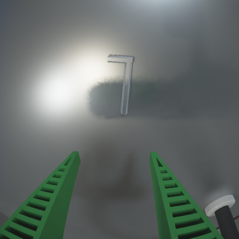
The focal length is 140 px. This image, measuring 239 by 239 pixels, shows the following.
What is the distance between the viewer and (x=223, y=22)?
92 mm

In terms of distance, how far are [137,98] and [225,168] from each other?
21.3 centimetres

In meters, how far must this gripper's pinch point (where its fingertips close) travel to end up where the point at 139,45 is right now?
0.103

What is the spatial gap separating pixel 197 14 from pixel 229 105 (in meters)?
0.115

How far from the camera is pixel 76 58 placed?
12.7 centimetres

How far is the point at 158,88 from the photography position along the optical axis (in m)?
0.137

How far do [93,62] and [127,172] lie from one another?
0.160 metres

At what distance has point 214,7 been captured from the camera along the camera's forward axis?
8.6cm

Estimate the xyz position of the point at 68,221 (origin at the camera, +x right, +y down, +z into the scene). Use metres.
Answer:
(-0.174, 0.341, 0.360)

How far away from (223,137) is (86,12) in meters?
0.228

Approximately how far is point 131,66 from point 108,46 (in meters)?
0.029

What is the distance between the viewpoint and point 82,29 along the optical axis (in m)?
0.113

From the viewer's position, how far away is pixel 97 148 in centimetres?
18.1

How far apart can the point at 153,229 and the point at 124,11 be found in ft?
1.772

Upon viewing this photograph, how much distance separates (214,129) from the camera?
155mm

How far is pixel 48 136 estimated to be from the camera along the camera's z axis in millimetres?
179

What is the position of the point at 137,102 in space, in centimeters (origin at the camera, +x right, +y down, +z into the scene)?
(1.9, -1.8, 14.6)

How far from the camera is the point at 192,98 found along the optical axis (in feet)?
0.454

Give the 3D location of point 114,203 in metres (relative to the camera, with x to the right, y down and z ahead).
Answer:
(-0.013, 0.174, 0.255)

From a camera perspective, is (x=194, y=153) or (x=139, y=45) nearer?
(x=139, y=45)

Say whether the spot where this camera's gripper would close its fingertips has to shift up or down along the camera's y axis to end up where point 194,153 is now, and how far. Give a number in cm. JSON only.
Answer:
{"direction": "down", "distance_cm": 1.9}
